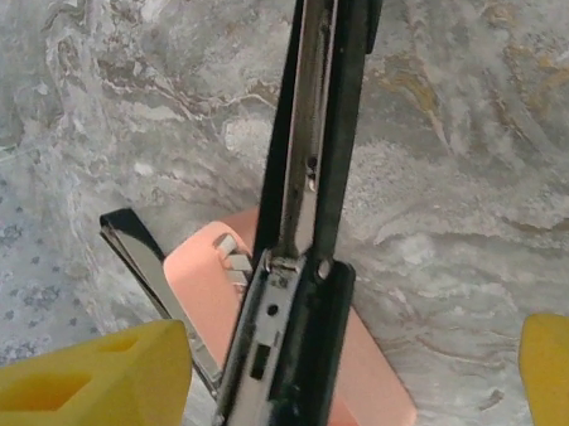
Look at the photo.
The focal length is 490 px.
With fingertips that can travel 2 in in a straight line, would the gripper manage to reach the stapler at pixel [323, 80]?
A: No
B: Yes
A
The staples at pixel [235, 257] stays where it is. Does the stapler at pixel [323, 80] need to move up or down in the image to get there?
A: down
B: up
A
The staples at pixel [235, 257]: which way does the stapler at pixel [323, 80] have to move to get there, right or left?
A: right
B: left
B
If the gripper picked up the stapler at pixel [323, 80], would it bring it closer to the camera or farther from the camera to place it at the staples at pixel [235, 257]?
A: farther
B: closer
A
